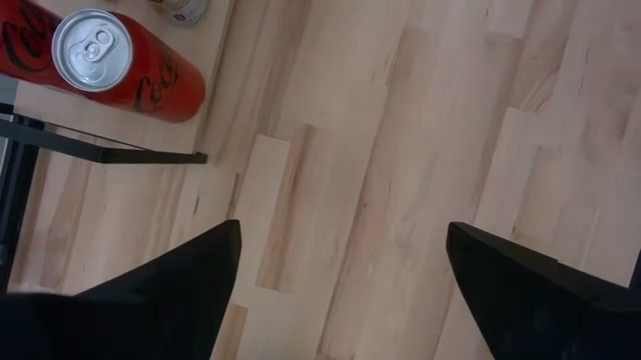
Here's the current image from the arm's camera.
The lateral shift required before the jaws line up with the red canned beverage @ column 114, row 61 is 14.6 cm left.
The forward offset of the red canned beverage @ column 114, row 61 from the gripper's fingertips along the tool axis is 12.7 cm.
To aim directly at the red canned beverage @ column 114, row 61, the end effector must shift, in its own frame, up.
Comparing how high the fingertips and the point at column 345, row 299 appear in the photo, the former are higher.
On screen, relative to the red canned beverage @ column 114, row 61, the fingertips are lower.
